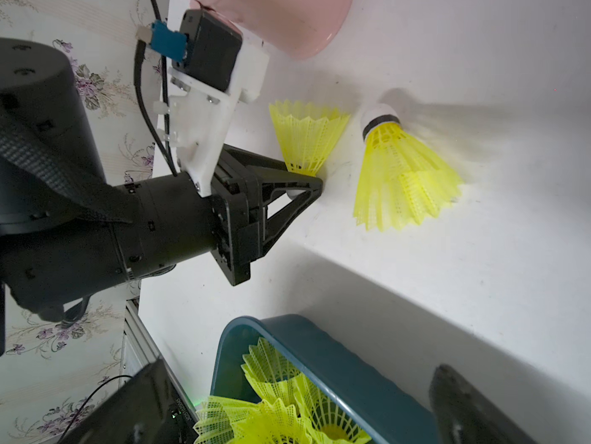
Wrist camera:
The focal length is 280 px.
Tell me how to nudge the arm so it's aiming right at the pink pen cup seen at (289, 3). Answer in inches. No need to be exact. Reply in plain English.
Answer:
0 inches left and 5 inches up in the gripper's frame.
Need to align with the yellow-green shuttlecock seen at (408, 183): what's my horizontal and vertical correction in inches? No need to be exact. Reply in plain English.
Answer:
Slide 3 inches right and 1 inch up.
Need depth of the pink pen cup seen at (289, 3) from the camera. Answer in inches. No need to be exact. Reply in plain English.
Answer:
It's about 8 inches away.
